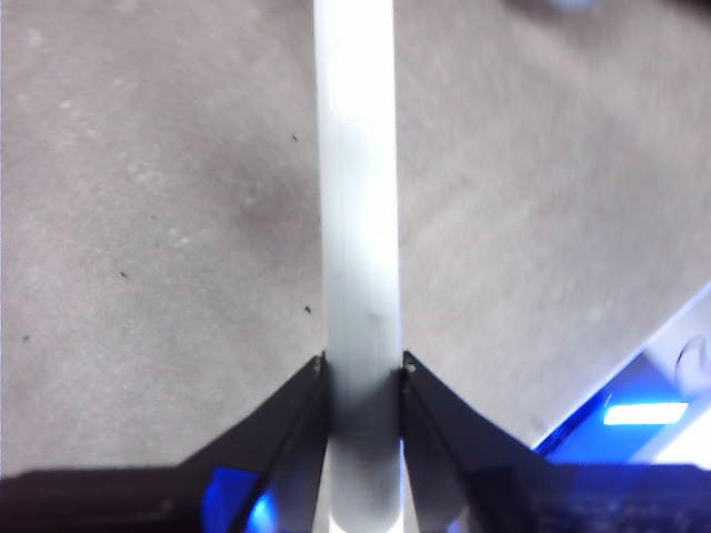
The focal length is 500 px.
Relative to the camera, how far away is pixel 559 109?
354 mm

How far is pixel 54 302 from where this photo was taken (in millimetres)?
334

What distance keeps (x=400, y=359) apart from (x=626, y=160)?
0.976 ft

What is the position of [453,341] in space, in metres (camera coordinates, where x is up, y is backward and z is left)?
(-0.047, -0.320, -0.057)

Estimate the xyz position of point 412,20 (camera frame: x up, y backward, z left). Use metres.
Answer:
(0.183, -0.374, -0.036)

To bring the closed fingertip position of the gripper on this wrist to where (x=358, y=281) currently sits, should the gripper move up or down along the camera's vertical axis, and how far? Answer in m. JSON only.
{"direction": "up", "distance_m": 0.024}

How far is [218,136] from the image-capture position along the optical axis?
35.8 centimetres

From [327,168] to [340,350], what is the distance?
0.136 ft

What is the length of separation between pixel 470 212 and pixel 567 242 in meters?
0.07

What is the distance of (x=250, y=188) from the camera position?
0.35 m

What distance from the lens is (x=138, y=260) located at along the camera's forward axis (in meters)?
0.34

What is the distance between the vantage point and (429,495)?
0.318ft

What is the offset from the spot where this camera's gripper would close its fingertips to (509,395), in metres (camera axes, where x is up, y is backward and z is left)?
(-0.053, -0.180, -0.090)

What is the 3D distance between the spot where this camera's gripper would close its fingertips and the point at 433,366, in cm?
19.3

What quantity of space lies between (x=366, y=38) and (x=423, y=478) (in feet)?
0.30

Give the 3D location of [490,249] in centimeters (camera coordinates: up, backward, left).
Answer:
(1.2, -33.3, -8.4)

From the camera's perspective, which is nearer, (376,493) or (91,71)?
(376,493)

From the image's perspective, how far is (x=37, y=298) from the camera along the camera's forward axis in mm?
336

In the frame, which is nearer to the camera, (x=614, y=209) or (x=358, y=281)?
(x=358, y=281)

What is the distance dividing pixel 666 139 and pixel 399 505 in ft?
1.10

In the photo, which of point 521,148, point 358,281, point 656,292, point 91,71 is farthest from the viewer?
point 91,71

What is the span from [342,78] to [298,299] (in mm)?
231

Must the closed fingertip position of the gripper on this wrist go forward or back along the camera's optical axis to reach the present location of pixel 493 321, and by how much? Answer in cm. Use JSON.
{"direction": "forward", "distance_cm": 19.0}

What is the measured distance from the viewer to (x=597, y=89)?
357 millimetres

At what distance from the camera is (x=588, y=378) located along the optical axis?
31.3 cm

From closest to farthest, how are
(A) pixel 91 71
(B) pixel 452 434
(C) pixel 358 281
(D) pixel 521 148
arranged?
(B) pixel 452 434
(C) pixel 358 281
(D) pixel 521 148
(A) pixel 91 71
